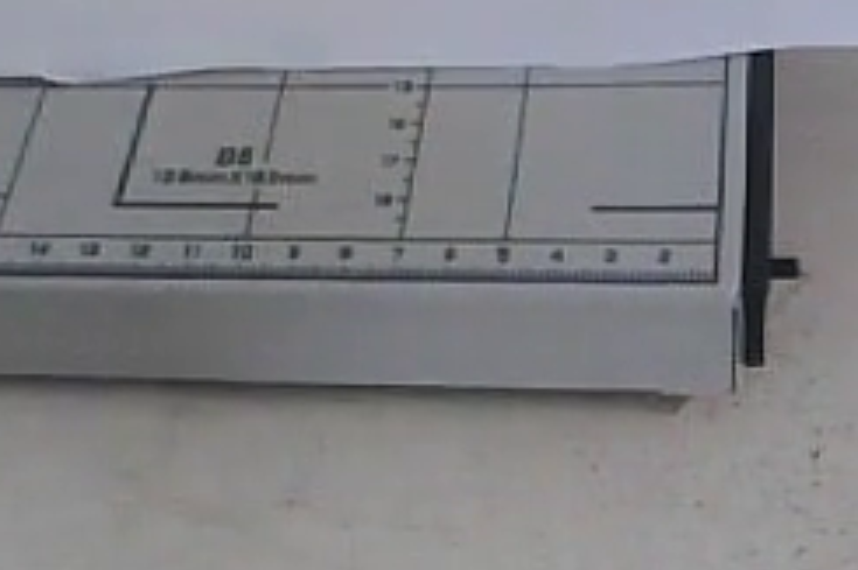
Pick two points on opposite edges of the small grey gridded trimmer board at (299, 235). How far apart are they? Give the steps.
Physical size ~ 6.4 cm
Opposite edges: (299, 71), (299, 382)
Size in pixels = 382 - 71 = 311 px
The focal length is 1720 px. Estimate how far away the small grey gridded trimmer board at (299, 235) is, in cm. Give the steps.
Depth = focal length * physical size / size in pixels = 1720 * 6.4 / 311 = 35.4 cm
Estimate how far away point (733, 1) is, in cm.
35.0
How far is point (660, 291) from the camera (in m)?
0.314
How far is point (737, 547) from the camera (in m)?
0.326
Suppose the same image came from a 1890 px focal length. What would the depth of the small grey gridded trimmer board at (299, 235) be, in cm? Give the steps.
Depth = focal length * physical size / size in pixels = 1890 * 6.4 / 311 = 38.9 cm
